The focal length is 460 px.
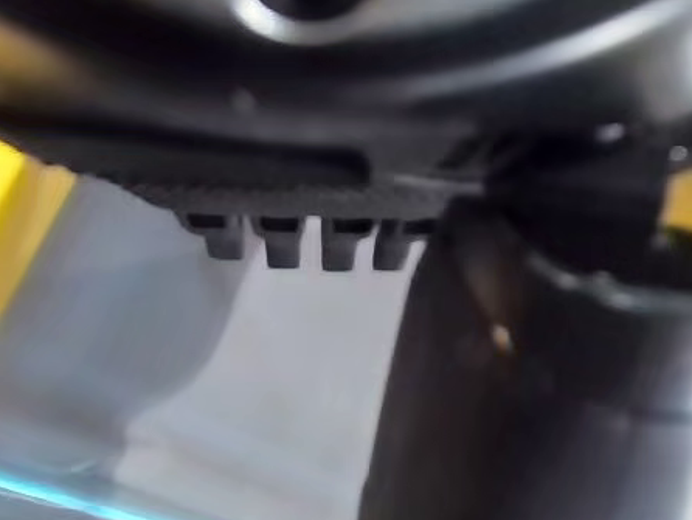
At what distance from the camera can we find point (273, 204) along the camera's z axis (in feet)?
0.252

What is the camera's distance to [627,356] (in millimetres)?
47

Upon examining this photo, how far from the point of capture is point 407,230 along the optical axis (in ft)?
0.332

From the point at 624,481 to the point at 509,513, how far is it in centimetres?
1.2

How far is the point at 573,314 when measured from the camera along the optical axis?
0.048 m

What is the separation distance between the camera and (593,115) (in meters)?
0.055

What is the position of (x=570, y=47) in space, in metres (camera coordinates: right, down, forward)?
(0.022, -0.021, 0.050)

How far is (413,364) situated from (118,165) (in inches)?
1.87

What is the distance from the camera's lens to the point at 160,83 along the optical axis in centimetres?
5.1

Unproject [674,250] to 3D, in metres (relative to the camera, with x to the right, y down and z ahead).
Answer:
(0.035, -0.001, 0.053)

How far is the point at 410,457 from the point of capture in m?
0.060

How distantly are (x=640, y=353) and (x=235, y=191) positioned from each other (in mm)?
54

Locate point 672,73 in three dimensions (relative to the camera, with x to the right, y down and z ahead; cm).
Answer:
(3.4, -1.9, 5.3)

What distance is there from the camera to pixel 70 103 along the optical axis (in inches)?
2.08

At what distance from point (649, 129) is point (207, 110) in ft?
0.165

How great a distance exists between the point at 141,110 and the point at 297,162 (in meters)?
0.019

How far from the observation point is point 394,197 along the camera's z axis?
0.071m
